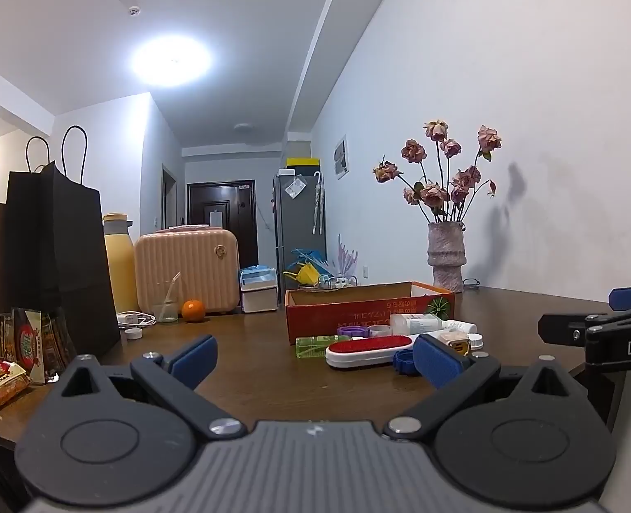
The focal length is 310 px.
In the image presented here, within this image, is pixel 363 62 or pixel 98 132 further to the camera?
pixel 98 132

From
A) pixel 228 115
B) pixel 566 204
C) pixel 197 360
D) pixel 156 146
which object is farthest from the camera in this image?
pixel 228 115

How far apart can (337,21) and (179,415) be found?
2.46 meters

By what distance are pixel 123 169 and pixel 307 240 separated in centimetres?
216.7

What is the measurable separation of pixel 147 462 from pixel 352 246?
2607mm

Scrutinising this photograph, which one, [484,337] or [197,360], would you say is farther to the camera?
[484,337]

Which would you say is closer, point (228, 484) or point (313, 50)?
point (228, 484)

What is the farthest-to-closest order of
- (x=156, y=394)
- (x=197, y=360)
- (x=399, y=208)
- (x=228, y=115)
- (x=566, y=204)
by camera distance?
1. (x=228, y=115)
2. (x=399, y=208)
3. (x=566, y=204)
4. (x=197, y=360)
5. (x=156, y=394)

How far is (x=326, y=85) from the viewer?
2.77 metres

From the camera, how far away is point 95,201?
0.51 m

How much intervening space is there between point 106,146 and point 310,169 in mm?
2365

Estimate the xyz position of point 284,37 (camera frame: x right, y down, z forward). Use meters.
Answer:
(-0.263, -1.848, 2.113)

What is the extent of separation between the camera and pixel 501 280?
3.095 feet

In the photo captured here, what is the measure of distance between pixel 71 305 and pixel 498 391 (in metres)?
0.50

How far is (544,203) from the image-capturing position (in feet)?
2.38

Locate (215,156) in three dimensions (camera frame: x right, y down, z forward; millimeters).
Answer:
(-1668, -1671, 4759)

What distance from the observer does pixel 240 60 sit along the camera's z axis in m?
2.40

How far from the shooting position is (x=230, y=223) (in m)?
4.97

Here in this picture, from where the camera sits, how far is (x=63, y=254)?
1.121ft

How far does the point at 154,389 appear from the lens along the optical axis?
2.77 inches

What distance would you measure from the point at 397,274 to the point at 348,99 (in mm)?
1585

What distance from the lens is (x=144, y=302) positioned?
0.73 m

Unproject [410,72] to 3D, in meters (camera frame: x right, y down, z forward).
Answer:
(0.511, -0.989, 1.384)
